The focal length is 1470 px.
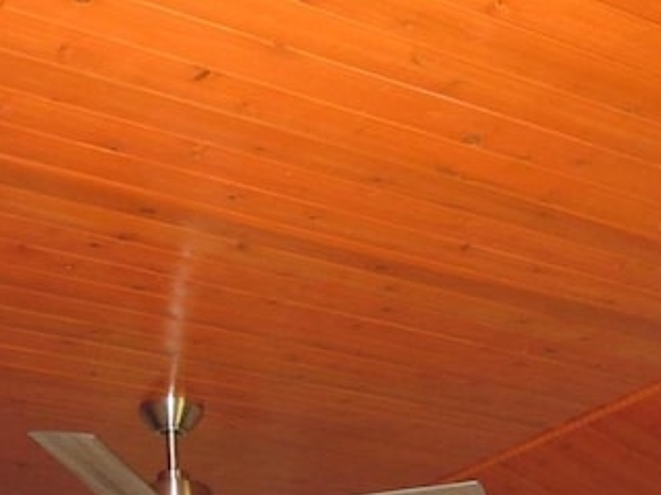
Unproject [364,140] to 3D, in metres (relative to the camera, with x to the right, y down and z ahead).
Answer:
(0.07, -0.21, 2.83)

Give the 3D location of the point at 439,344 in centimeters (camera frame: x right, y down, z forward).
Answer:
(28, 24, 373)

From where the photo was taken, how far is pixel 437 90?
2.68m

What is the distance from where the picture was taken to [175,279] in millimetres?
3342

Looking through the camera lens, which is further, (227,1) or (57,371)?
(57,371)

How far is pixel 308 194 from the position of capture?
9.89ft

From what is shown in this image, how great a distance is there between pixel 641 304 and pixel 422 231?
69 cm

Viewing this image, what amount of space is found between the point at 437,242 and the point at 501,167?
326mm

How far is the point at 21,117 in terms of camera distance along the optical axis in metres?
2.71

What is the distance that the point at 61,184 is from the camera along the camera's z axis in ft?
9.63

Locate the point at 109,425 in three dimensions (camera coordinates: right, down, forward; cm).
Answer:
(-62, 50, 414)

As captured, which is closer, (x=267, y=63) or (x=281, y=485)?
(x=267, y=63)

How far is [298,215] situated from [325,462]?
1.65 metres

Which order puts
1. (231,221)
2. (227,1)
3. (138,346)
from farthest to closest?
(138,346)
(231,221)
(227,1)

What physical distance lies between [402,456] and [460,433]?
24 centimetres

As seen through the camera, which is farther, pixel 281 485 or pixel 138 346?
pixel 281 485

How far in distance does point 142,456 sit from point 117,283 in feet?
3.87

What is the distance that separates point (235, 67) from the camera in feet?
8.54

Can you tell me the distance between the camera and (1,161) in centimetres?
285

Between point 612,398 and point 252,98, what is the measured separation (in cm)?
188

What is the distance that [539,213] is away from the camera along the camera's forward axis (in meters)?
3.12

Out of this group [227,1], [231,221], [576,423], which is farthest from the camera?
[576,423]

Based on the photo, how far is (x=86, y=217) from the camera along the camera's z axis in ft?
10.1
